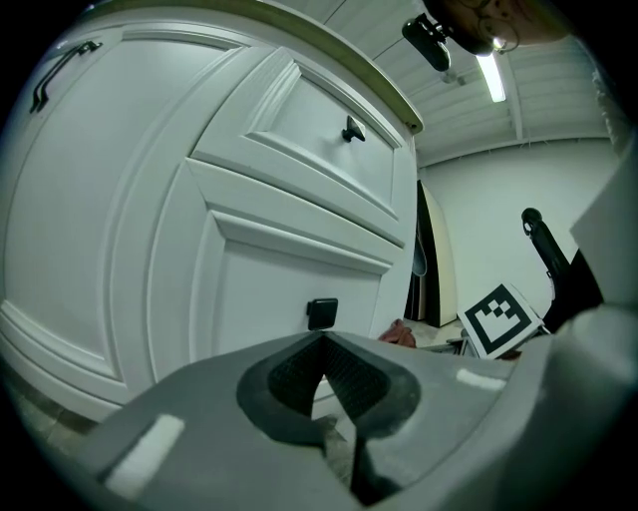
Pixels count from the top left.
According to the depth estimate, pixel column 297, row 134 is 130 millimetres from the camera.
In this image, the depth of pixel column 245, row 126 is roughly 98 millimetres.
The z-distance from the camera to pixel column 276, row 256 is 126 millimetres.
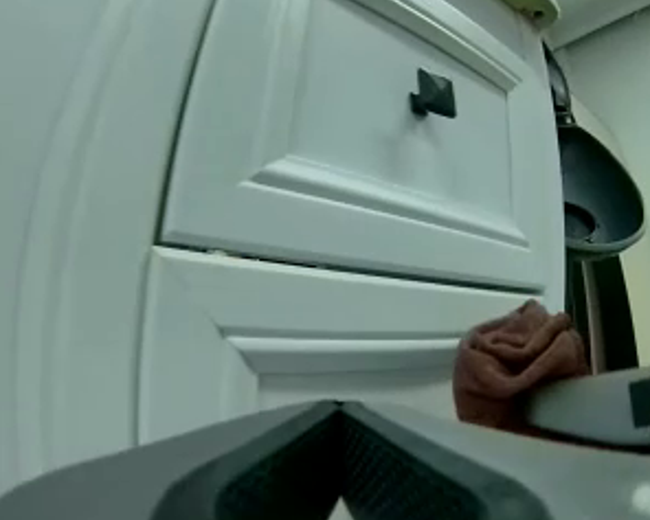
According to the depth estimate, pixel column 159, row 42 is 129 millimetres from the camera.
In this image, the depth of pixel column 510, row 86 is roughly 255 millimetres.
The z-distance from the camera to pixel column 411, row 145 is 201 millimetres.
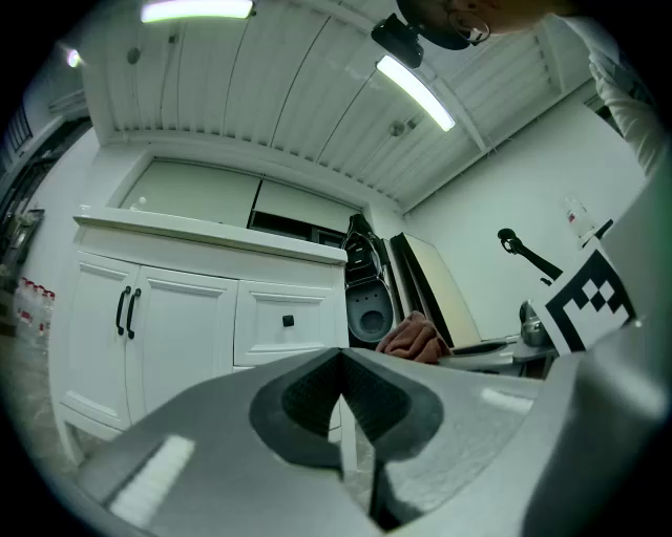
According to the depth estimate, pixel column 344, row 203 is 2631 millimetres from the camera.
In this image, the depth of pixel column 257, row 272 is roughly 433 millimetres.
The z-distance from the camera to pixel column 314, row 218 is 2201 millimetres.
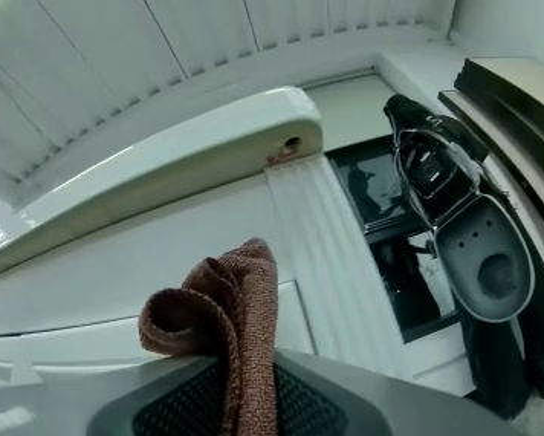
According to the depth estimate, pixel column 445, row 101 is 1382 millimetres from the camera.
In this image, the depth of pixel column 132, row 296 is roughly 163 millimetres.
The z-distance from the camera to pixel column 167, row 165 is 168 millimetres.
